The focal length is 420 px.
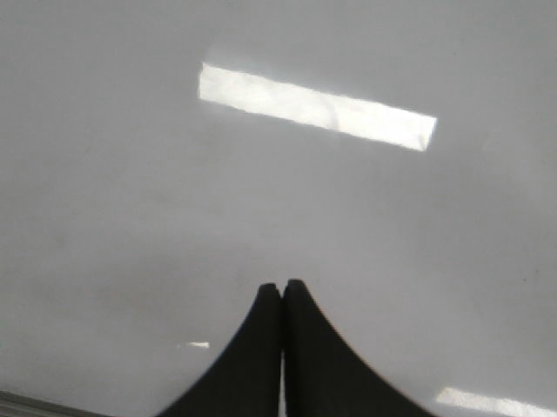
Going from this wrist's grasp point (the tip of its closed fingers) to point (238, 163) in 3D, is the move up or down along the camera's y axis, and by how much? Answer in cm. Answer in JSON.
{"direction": "up", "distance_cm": 4.9}

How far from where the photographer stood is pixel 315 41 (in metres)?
0.221

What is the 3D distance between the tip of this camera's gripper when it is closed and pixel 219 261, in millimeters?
79

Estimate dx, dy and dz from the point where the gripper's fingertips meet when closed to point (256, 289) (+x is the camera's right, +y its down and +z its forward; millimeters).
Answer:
(-12, 9, 73)

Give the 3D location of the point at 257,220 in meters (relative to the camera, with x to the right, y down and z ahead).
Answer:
(-0.011, 0.010, 0.197)

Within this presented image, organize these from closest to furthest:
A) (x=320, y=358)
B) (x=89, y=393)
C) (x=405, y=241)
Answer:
(x=320, y=358) → (x=89, y=393) → (x=405, y=241)

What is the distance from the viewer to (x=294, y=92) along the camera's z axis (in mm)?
213

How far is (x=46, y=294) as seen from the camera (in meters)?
0.183

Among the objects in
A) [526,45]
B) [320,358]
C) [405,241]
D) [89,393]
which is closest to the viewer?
[320,358]

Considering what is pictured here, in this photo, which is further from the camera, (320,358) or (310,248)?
(310,248)

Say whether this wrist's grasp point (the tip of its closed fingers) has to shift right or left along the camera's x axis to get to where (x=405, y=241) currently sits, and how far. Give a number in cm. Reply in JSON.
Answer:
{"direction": "right", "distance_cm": 5.7}

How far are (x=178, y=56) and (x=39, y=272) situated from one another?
0.118 metres

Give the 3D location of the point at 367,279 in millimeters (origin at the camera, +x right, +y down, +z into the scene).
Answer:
(39, 37, 196)

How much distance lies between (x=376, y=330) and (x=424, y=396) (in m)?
0.034

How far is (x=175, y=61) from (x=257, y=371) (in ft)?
0.574

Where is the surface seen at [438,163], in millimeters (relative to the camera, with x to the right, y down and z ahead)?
(77, -18, 212)

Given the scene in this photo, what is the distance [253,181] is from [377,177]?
0.197ft

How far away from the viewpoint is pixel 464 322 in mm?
197

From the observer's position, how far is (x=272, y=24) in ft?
0.725

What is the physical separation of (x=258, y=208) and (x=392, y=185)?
6.6 cm

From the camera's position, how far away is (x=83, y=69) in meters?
0.205

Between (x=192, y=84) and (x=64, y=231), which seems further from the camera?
(x=192, y=84)

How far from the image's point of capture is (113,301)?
0.184m

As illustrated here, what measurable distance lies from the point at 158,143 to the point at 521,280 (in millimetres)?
182

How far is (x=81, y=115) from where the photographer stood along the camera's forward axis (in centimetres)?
20.0

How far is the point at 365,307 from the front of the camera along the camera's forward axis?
0.193 meters

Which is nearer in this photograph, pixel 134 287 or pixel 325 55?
pixel 134 287
